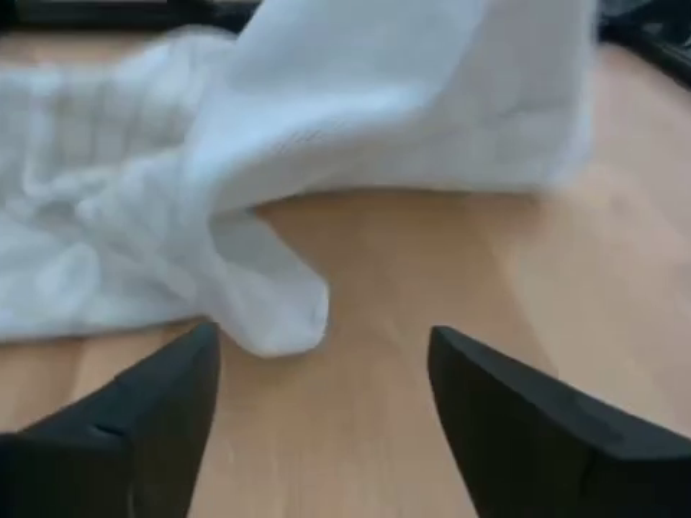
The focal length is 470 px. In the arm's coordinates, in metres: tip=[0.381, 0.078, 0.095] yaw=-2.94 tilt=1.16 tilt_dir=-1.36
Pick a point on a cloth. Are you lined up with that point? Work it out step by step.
Cloth: pixel (49, 220)
Going straight down, the gripper lands at: (315, 502)
Gap right in the picture ≈ -0.147 m
Gap up in the picture ≈ 0.143 m
Picture right, in the arm's axes = (cos(yaw), sin(yaw)) = (cos(-2.94), sin(-2.94)) = (-0.980, -0.200)
Picture up, in the arm's axes = (-sin(yaw), cos(yaw)) = (0.200, -0.980)
Move = gap right · picture right + gap up · picture up = -0.147 · (-0.980, -0.200) + 0.143 · (0.200, -0.980) = (0.173, -0.111) m
New position = tip + move = (0.381, 0.078) + (0.173, -0.111) = (0.554, -0.033) m
Length of the move = √(0.173² + (-0.111)²) = 0.206 m
Lined up (within 0.02 m)? 0.206 ≥ 0.02, so no
